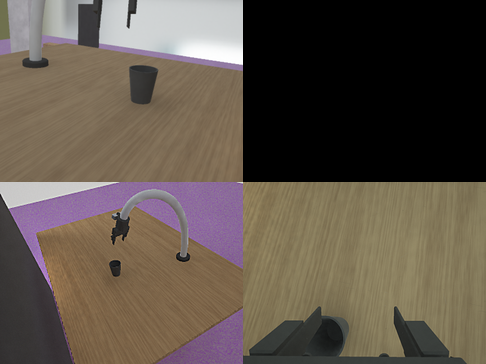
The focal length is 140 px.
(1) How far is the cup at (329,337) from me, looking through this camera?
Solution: 30.6 centimetres
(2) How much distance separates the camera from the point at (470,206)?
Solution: 34.0 centimetres
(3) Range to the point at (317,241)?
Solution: 36.1 centimetres
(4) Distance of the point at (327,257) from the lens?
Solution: 35.0 centimetres
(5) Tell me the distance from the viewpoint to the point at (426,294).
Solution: 31.0 centimetres
